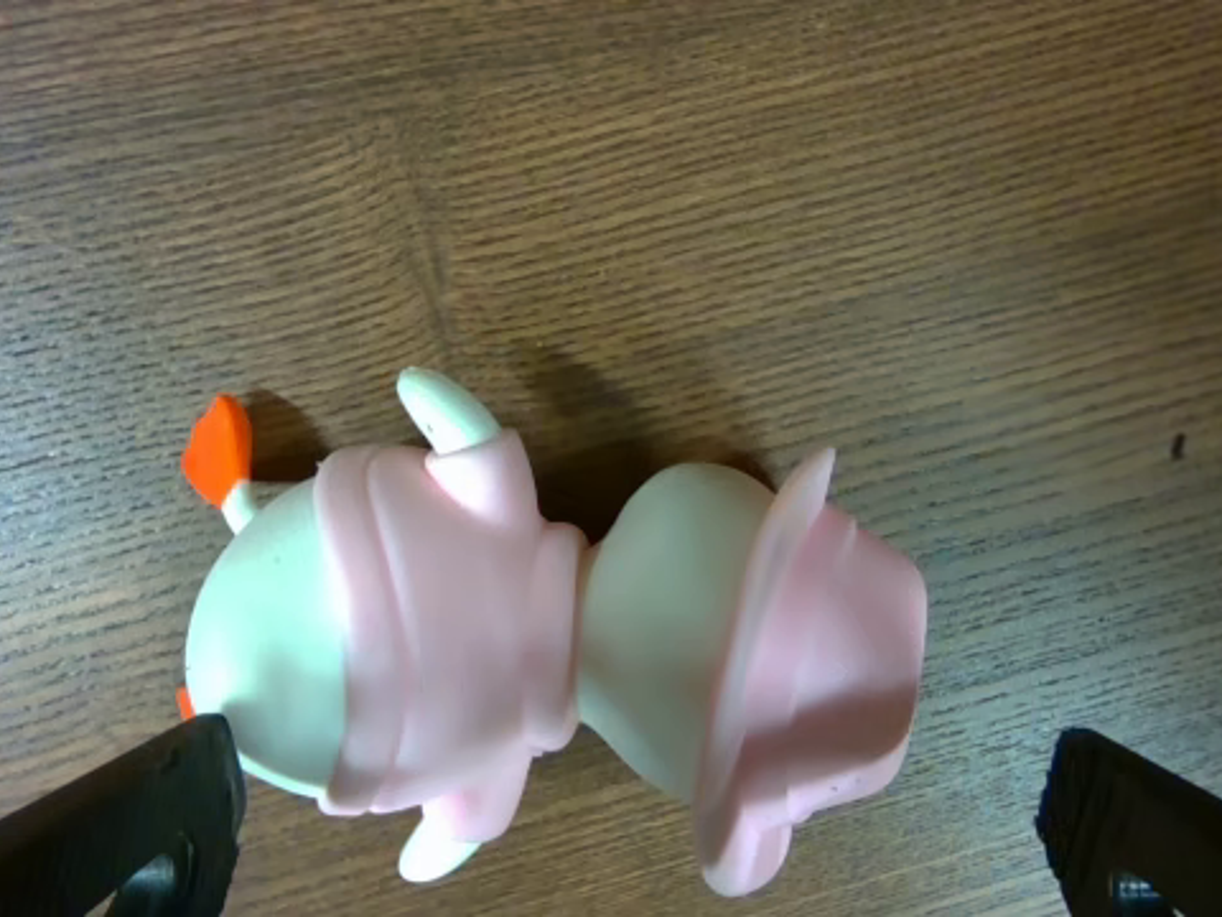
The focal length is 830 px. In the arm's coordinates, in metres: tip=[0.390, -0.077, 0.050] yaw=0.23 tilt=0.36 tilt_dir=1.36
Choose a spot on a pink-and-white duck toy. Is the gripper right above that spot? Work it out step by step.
Pink-and-white duck toy: pixel (538, 666)
Spot straight below the gripper: (637, 704)
Offset right in the picture ≈ -0.013 m
Offset up in the picture ≈ 0.003 m
Picture right, in the arm's axes = (cos(yaw), sin(yaw)) = (cos(0.23), sin(0.23)) = (0.974, 0.228)
Picture up, in the arm's axes = (-sin(yaw), cos(yaw)) = (-0.228, 0.974)
Move = offset right × picture right + offset up × picture up = -0.013 × (0.974, 0.228) + 0.003 × (-0.228, 0.974) = (-0.013, 0.000) m
New position = tip + move = (0.390, -0.077) + (-0.013, 0.000) = (0.377, -0.077) m
Distance to move = √((-0.013)² + 0.000²) = 0.013 m
Lined up (within 0.02 m)? 0.013 < 0.02, so yes
